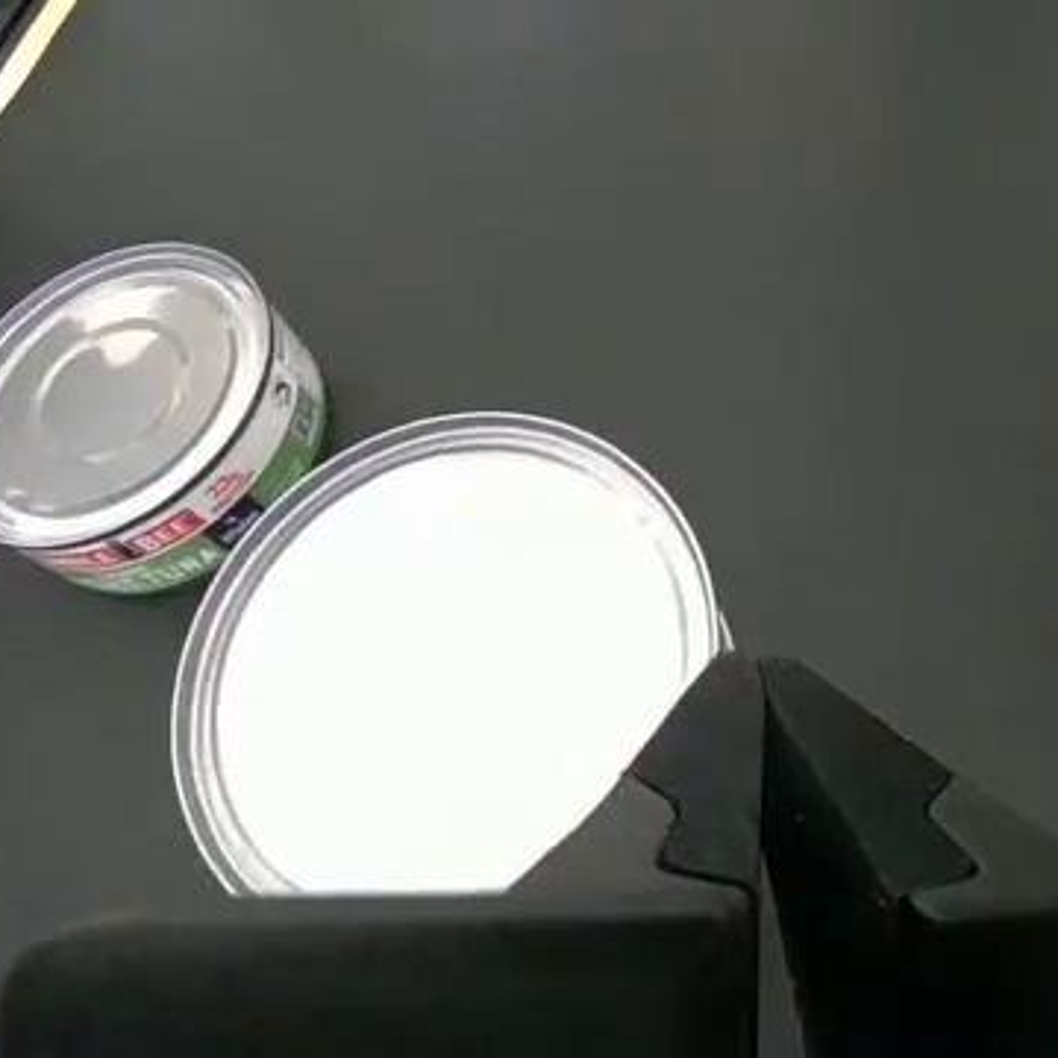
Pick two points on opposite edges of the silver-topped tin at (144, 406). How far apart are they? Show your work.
Actual span ≈ 8.0 cm
Edges: (7, 545), (260, 291)
Span in pixels = √((260 − 7)² + (545 − 291)²) = 359 px
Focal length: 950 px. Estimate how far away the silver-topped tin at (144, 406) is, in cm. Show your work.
Depth = focal length × actual span / span in pixels = 950 × 8.0 / 359 = 21.2 cm
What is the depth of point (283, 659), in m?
0.145
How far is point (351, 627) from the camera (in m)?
0.145
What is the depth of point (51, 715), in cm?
22.6
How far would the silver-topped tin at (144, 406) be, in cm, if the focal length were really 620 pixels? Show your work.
Depth = focal length × actual span / span in pixels = 620 × 8.0 / 359 = 13.8 cm
